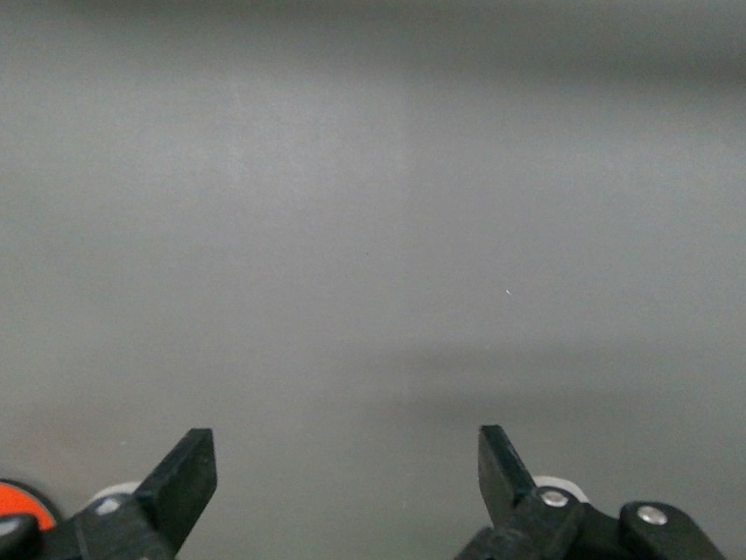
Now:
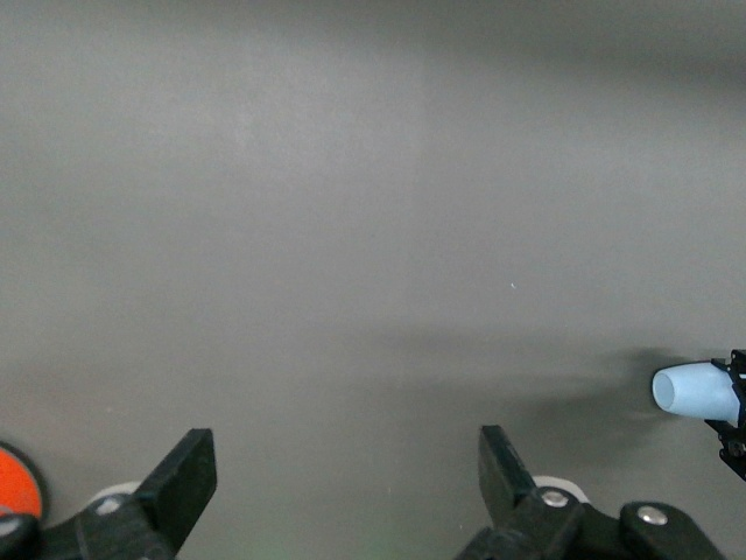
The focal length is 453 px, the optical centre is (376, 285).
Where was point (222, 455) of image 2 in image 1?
[235, 481]
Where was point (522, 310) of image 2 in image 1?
[520, 316]
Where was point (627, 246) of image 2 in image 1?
[617, 245]
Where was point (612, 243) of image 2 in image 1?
[602, 243]
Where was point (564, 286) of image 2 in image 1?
[559, 289]
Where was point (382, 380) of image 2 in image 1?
[388, 395]
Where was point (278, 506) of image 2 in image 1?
[294, 529]
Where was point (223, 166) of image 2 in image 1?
[219, 198]
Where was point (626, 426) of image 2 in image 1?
[635, 423]
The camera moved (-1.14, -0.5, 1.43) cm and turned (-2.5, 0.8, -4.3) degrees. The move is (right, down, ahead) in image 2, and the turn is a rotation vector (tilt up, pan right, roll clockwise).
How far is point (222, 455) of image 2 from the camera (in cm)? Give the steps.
Match in image 1: (235, 481)
Lens distortion: small
With the camera's turn undone = (235, 481) rotated by (2.5, -0.8, 4.3) degrees = (217, 448)
Shift in y = 448 - 455 = -7 px, too small to triangulate
Estimated depth ≈ 60.1 cm
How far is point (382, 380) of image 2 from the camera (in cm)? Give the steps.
Match in image 1: (388, 395)
Lens distortion: small
With the camera's turn undone = (388, 395) rotated by (2.5, -0.8, 4.3) degrees = (374, 375)
Shift in x = 374 - 382 = -8 px, too small to triangulate
Estimated depth ≈ 59.4 cm
